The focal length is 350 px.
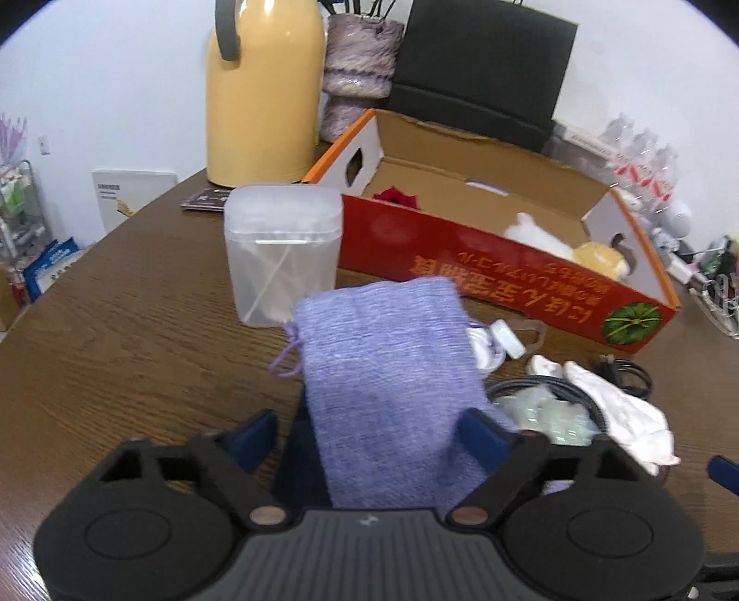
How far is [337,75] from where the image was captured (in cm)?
42.2

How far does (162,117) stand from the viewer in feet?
2.064

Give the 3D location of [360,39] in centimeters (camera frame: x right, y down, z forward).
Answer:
(-1.5, -44.3, 37.2)

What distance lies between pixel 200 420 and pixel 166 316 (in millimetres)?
91

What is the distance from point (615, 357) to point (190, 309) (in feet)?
1.158

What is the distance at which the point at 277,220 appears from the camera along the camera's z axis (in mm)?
167

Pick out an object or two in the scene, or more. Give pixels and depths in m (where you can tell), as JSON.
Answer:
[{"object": "red flower", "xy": [396, 197]}, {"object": "plush toy", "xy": [568, 252]}, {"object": "clear tub", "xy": [283, 252]}, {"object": "red box", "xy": [504, 273], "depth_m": 0.235}, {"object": "purple pouch", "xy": [388, 384], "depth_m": 0.145}]

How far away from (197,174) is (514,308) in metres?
0.416

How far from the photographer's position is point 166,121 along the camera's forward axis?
0.638m

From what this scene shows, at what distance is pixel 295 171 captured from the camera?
1.207ft

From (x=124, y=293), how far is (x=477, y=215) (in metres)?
0.355

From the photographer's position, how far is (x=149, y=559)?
0.130 feet

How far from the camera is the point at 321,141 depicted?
53.2cm

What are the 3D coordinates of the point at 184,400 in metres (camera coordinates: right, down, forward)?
(-0.105, 0.037, 0.171)

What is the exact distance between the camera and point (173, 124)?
2.107 feet

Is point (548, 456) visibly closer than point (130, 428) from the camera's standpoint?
Yes

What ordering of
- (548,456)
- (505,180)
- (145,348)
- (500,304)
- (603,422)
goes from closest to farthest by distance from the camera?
1. (548,456)
2. (603,422)
3. (145,348)
4. (500,304)
5. (505,180)

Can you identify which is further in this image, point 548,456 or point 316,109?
point 316,109
